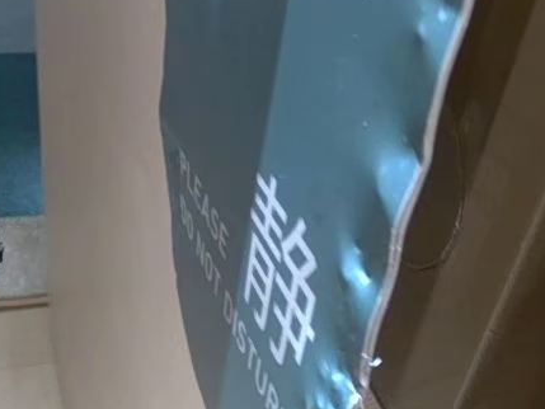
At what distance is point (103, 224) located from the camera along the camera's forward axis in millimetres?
619

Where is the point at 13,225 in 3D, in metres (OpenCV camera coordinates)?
(-0.443, 0.037, 1.380)

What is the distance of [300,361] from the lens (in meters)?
0.11

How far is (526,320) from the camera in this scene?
5.20 inches

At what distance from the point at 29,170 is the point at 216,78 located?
1.43m

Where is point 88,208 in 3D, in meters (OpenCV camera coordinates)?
(-0.161, 0.005, 0.711)

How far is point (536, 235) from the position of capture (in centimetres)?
12.4

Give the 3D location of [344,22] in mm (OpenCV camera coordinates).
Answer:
(8, -20, 94)

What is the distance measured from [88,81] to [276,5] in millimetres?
541

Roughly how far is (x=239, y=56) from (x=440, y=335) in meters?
0.06

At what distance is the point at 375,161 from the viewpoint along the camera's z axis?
0.295 feet

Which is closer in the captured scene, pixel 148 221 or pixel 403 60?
pixel 403 60

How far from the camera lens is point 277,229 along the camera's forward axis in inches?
4.63

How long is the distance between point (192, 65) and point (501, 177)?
0.06 m

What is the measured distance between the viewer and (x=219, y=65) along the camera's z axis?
0.13 meters

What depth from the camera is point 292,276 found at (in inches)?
4.49

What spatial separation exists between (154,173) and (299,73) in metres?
0.33

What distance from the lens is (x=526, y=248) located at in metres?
0.12
